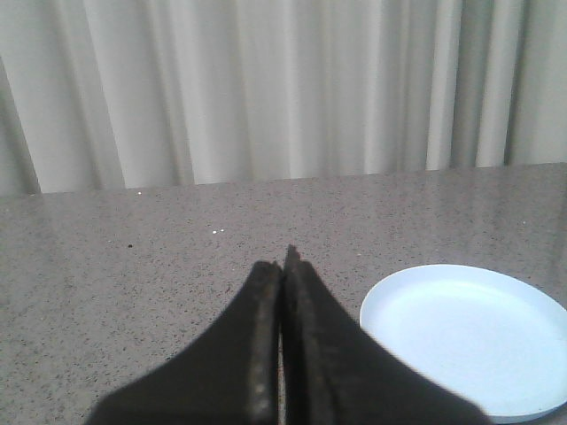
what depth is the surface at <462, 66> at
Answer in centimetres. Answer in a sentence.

From where the picture was taken, the surface at <462, 66> is about 70.8 cm away.

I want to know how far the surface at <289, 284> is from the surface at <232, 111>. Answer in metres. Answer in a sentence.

The real-world distance between the surface at <289, 284> and the surface at <232, 111> is approximately 0.663 m.

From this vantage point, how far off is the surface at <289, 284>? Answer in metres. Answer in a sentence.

From the lens, the surface at <289, 284> is about 0.109 m away.

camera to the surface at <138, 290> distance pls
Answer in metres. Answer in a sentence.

Looking through the camera, the surface at <138, 290> is about 0.503 m away.

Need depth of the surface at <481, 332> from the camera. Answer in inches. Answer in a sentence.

The surface at <481, 332> is at a depth of 15.9 in.

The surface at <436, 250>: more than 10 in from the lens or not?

Yes.

